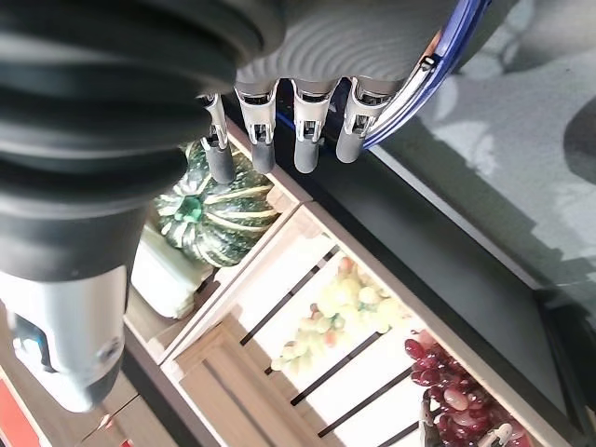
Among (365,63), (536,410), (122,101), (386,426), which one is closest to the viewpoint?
(122,101)

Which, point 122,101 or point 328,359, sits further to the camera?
point 328,359

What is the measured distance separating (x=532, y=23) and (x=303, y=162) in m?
0.600

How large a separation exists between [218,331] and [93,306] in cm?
57.3

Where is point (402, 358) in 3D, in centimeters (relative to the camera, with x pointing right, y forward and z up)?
(19.8, 49.9, -20.5)

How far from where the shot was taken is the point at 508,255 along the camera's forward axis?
2.289 ft

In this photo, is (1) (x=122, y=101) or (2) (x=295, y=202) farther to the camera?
(2) (x=295, y=202)

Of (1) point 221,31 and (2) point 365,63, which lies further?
(2) point 365,63

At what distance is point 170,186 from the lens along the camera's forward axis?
2.60 inches

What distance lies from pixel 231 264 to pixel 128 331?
0.807 feet

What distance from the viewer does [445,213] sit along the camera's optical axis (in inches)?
29.14

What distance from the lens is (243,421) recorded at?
52.0 cm

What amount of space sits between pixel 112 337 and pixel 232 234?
1.220 ft

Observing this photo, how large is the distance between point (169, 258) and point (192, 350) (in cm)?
17.0

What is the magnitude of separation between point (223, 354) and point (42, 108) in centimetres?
61.7

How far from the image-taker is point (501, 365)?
1.206ft

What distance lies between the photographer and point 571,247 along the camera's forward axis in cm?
61.8

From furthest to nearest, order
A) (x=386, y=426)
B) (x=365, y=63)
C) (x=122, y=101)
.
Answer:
1. (x=386, y=426)
2. (x=365, y=63)
3. (x=122, y=101)

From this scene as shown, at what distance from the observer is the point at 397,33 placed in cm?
7.7

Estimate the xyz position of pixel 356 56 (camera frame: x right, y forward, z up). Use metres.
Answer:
(0.020, 0.083, 0.050)

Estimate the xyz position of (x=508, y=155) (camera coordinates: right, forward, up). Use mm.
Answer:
(461, 613, 164)

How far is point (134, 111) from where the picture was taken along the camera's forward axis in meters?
0.051

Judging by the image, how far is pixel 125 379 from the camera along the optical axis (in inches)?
19.77
